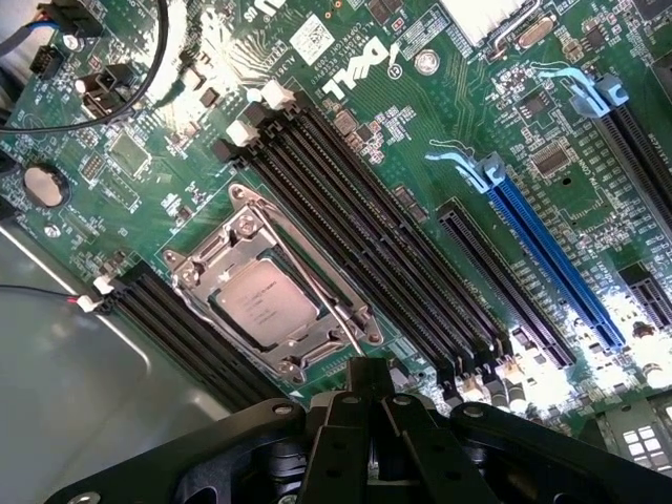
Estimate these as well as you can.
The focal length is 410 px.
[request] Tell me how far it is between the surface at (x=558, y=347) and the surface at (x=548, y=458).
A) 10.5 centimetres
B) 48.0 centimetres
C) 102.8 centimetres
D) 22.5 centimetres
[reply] A) 10.5 centimetres
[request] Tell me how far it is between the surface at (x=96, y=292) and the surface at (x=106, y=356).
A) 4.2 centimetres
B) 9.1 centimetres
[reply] A) 4.2 centimetres
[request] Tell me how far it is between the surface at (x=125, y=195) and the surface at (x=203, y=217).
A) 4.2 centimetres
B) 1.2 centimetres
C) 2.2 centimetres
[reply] A) 4.2 centimetres
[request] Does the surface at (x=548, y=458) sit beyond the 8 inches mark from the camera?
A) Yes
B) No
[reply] B) No
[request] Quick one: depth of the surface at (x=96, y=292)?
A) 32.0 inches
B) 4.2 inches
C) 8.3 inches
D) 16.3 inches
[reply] C) 8.3 inches
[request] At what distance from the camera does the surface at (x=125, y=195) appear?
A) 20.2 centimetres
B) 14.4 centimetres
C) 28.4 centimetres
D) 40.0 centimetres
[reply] A) 20.2 centimetres
